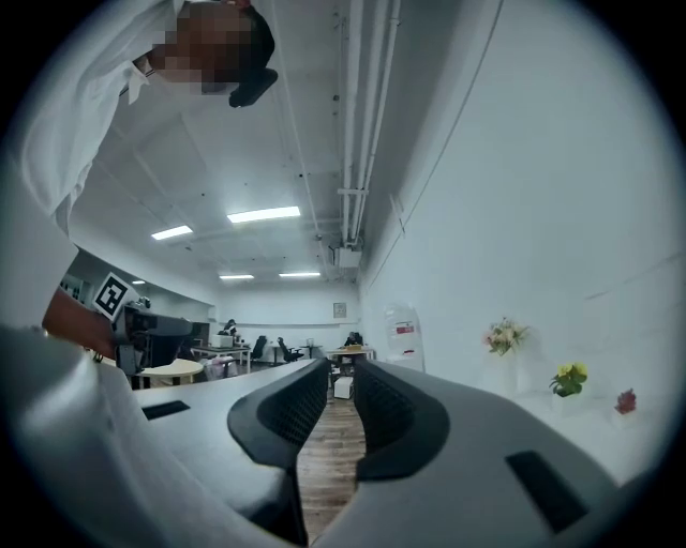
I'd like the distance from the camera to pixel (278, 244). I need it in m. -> I'd say 4.129 m.
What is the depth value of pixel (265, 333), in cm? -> Estimated at 522.1 cm.
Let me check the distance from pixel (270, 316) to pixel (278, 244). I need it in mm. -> Straight line: 2721 mm.
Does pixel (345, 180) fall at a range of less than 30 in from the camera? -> no
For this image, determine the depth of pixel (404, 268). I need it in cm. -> Close to 172.3 cm.
